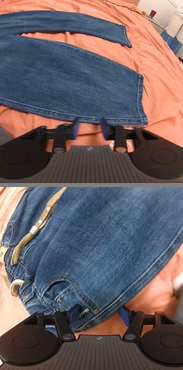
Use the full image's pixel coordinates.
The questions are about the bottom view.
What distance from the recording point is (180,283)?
10.4 centimetres

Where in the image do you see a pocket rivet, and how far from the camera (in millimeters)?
(96, 311), 132 millimeters

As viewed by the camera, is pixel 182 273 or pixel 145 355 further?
pixel 182 273

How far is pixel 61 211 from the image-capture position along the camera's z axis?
0.145 metres

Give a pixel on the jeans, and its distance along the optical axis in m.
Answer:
(106, 240), 0.128 m

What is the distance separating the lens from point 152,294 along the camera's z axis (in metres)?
0.117

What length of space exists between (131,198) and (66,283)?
0.512 feet

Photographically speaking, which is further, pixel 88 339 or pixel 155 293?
pixel 155 293

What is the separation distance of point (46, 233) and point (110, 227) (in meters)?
0.107

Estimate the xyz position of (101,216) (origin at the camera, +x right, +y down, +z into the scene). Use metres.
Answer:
(0.012, -0.085, 0.124)

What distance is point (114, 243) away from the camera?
124 mm

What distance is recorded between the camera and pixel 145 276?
0.114m

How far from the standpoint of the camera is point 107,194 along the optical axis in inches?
4.52

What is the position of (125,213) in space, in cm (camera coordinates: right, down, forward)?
(4.4, -8.7, 11.6)

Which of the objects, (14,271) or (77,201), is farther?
(14,271)

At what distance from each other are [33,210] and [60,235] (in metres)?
0.149

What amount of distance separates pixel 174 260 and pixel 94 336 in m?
0.138

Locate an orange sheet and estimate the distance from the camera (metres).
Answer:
(162, 293), 0.114 metres

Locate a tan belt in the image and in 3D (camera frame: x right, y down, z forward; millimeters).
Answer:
(33, 233), at (-117, -88, 171)

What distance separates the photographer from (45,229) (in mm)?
159

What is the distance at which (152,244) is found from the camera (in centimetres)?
11.1
